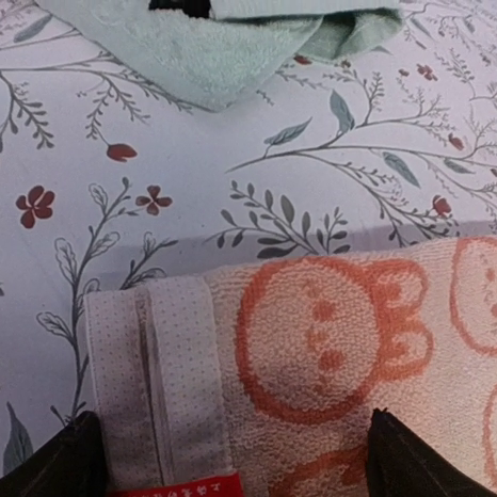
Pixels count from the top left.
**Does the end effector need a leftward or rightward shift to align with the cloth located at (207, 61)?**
Left.

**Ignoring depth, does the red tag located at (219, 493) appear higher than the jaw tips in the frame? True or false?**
False.

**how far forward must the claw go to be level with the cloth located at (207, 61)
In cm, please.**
About 11 centimeters.

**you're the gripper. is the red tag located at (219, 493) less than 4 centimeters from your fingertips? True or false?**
True.

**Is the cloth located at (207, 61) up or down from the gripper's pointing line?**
Up.

